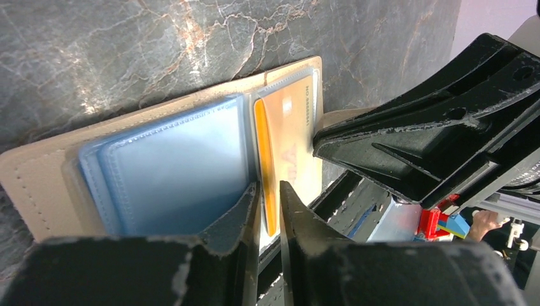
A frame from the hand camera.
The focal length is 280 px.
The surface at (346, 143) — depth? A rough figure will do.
0.17m from the camera.
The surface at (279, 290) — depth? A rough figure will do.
0.21m from the camera.
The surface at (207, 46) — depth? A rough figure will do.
0.11m from the camera.
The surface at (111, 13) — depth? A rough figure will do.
0.08m from the camera.
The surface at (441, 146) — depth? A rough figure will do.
0.17m from the camera.
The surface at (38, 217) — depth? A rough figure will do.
0.08m from the camera.
